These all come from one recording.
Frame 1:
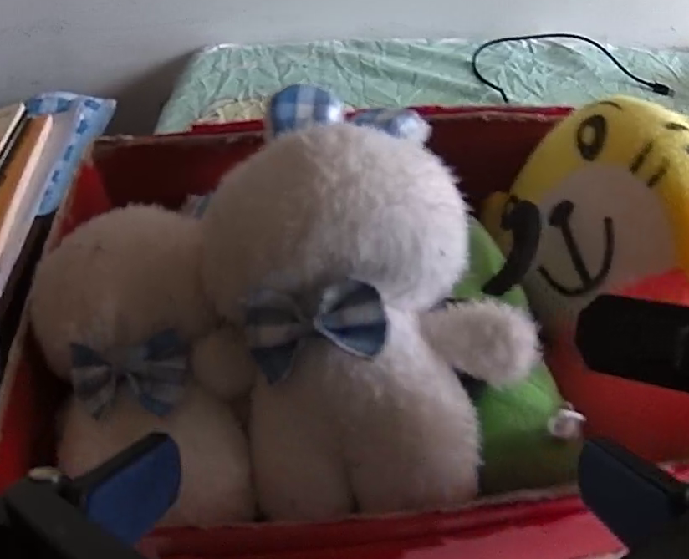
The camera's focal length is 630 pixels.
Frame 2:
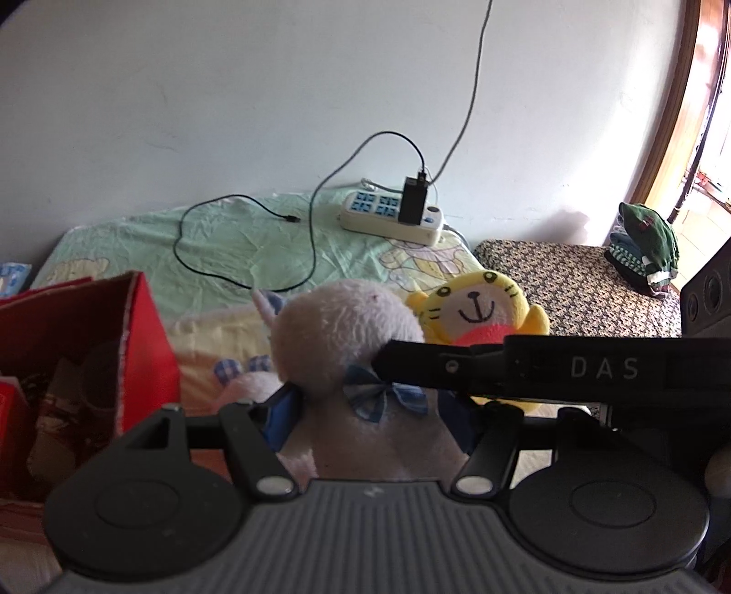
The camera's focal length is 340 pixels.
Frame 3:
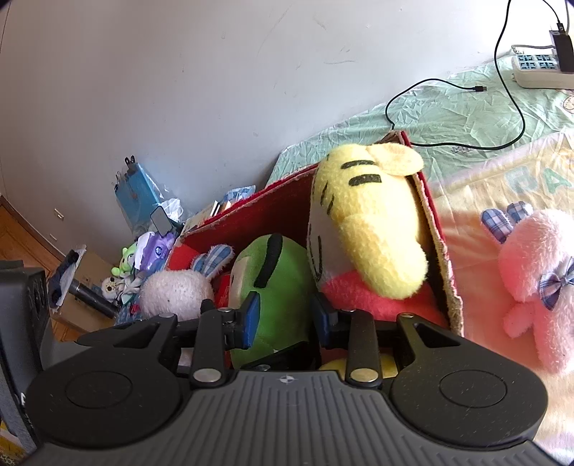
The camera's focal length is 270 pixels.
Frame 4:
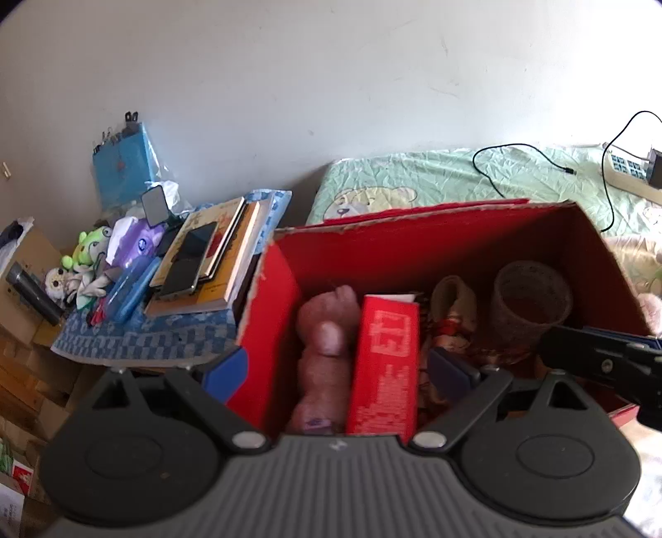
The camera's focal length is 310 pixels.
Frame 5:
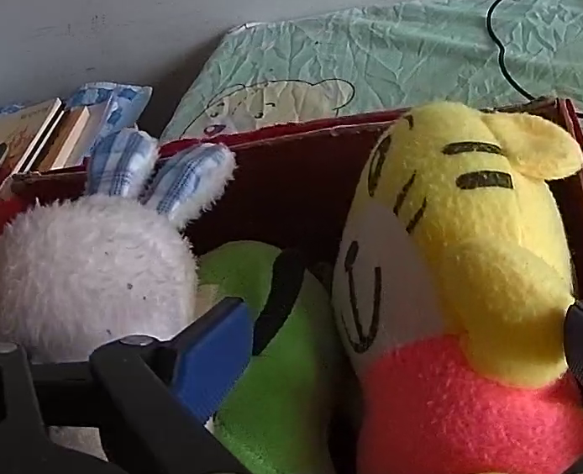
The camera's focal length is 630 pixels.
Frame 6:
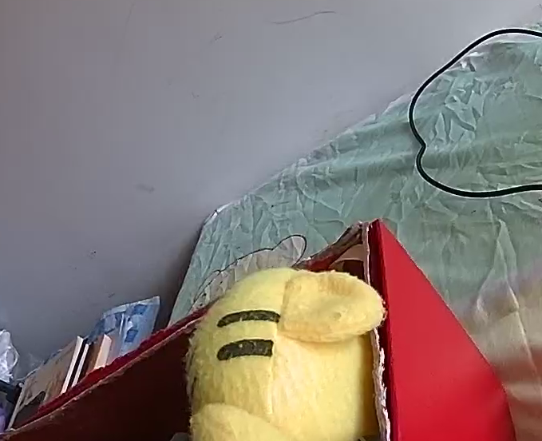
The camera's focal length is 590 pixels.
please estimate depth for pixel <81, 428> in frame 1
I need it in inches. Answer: 7.0
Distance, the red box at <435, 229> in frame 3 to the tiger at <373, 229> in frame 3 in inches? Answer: 1.5
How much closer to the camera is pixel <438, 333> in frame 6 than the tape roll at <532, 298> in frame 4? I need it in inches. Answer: 2.6
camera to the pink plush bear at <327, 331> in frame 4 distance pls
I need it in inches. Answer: 9.3
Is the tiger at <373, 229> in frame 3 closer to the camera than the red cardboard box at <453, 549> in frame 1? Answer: yes
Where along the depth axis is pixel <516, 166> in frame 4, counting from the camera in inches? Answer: 19.2
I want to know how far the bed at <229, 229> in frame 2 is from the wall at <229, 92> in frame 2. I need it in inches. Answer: 9.5
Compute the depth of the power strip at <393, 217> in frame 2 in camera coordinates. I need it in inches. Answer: 20.8
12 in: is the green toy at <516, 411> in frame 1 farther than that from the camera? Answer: no
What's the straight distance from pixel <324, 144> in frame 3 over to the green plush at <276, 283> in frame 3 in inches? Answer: 17.4
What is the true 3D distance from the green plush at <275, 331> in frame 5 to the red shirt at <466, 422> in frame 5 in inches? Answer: 2.8
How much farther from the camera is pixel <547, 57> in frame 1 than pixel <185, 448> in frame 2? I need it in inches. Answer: 21.4
